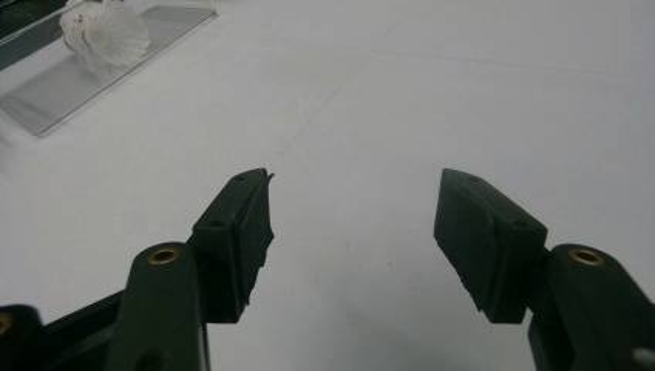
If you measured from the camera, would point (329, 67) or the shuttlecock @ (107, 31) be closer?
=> Point (329, 67).
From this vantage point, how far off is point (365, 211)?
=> 7.1 in.
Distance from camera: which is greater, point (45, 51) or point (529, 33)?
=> Point (45, 51).
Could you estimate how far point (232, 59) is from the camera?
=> 13.1 in.
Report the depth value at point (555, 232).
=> 5.9 in.
